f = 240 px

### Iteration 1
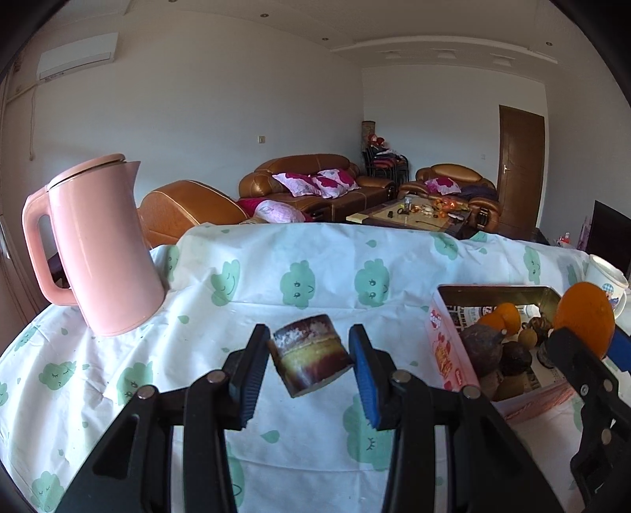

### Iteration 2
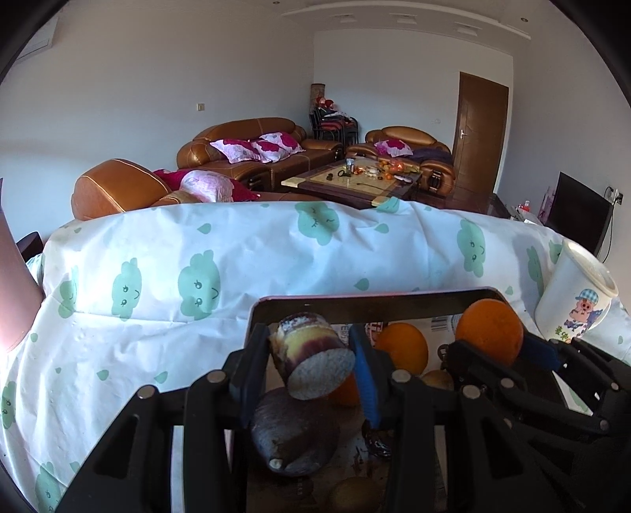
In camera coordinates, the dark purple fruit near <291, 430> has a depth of 88 mm.
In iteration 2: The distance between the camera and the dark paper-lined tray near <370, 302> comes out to 163 mm.
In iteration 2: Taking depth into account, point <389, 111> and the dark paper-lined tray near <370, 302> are 4364 mm apart.
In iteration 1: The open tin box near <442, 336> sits 190 mm from the camera.
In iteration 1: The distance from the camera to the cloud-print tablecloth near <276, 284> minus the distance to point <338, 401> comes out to 133 mm.
